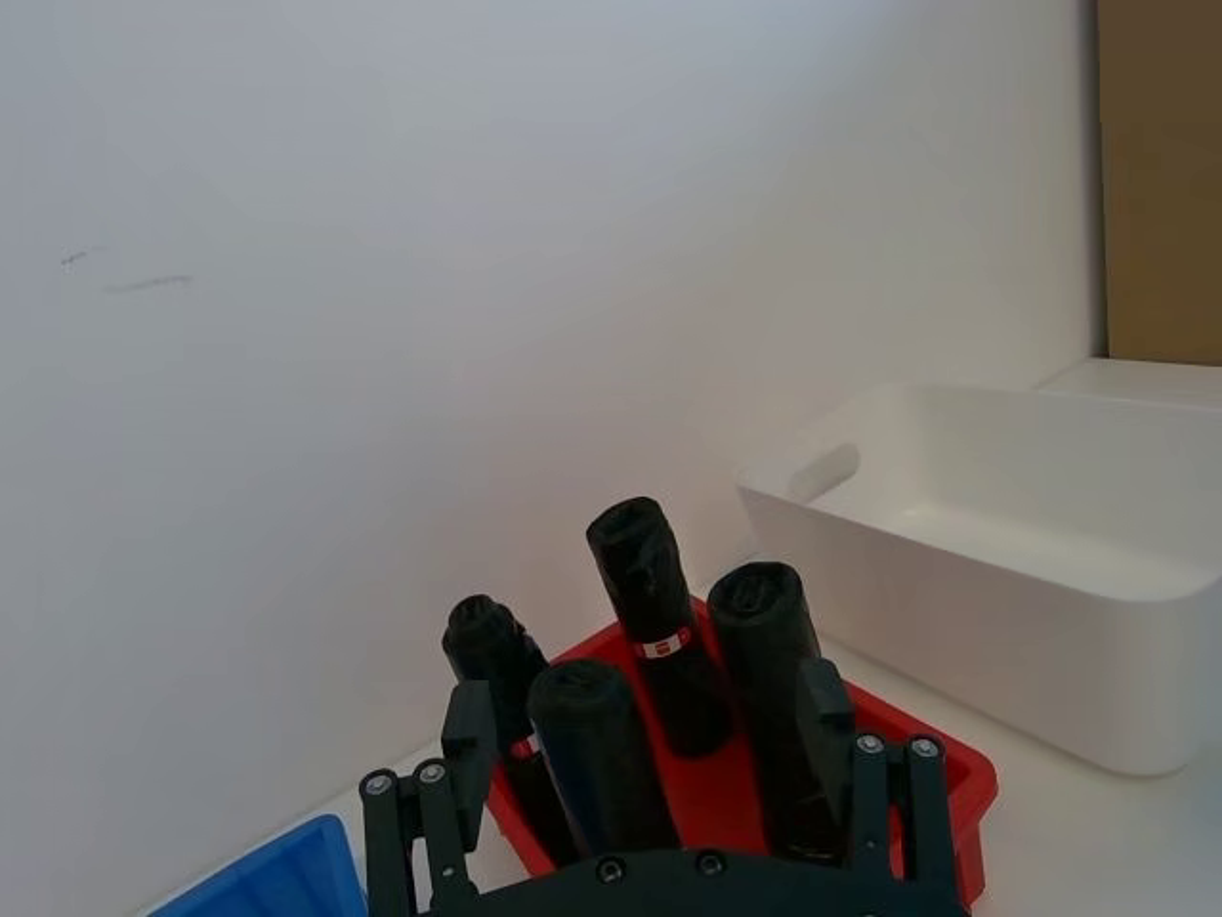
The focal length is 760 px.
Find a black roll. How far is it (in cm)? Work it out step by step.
Pixel: (631, 539)
Edges: (630, 640), (694, 616)
Apparent size = √((694 − 630)² + (640 − 616)²) = 68 px
Actual size ≈ 3.8 cm
Depth = focal length × actual size ÷ apparent size = 760 × 3.8 ÷ 68 = 42.5 cm
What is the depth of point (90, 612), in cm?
42.5
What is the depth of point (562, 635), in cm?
58.1
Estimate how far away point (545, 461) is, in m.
0.55
